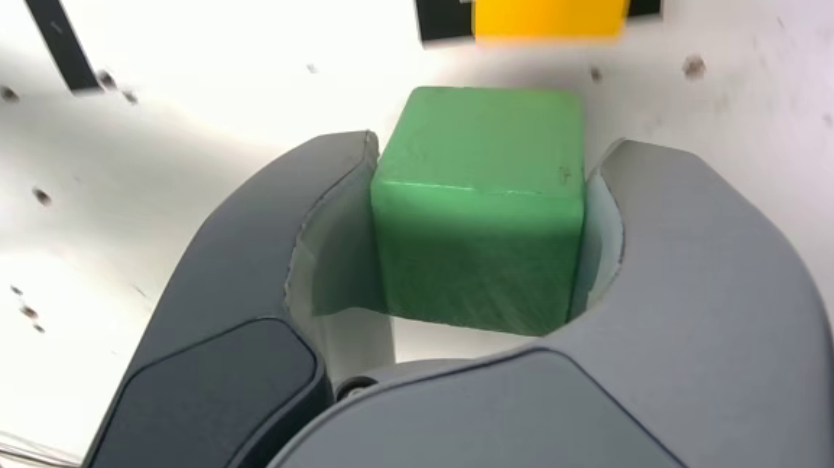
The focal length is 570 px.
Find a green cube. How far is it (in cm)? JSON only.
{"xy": [477, 205], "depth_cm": 10.3}
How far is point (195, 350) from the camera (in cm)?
7.3
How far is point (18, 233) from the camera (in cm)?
36.3
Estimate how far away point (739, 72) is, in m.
0.229
